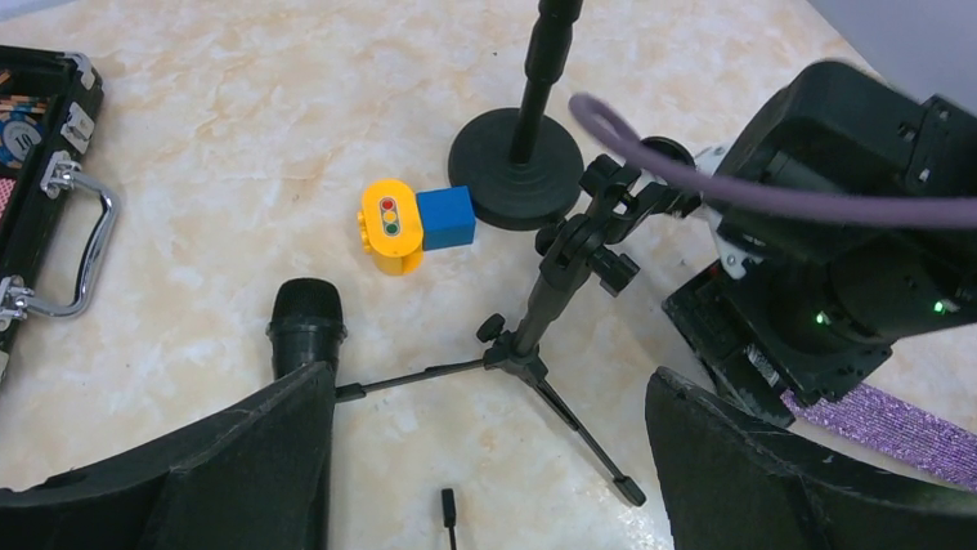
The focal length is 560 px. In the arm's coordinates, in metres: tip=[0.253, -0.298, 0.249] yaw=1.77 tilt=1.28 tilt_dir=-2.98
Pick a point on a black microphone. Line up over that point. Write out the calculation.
Black microphone: pixel (305, 331)
Going straight down, the gripper lands at: (446, 482)
Offset right in the picture ≈ -0.090 m
Offset up in the picture ≈ 0.083 m
Picture right, in the arm's axes = (cos(yaw), sin(yaw)) = (cos(1.77), sin(1.77)) = (-0.198, 0.980)
Picture up, in the arm's axes = (-sin(yaw), cos(yaw)) = (-0.980, -0.198)
Move = offset right * picture right + offset up * picture up = -0.090 * (-0.198, 0.980) + 0.083 * (-0.980, -0.198) = (-0.064, -0.105) m
Target = tip + move = (0.253, -0.298) + (-0.064, -0.105) = (0.189, -0.403) m
Length of the move = sqrt((-0.064)^2 + (-0.105)^2) = 0.123 m
Lined up before moving (within 0.02 m)? 0.123 >= 0.02, so no
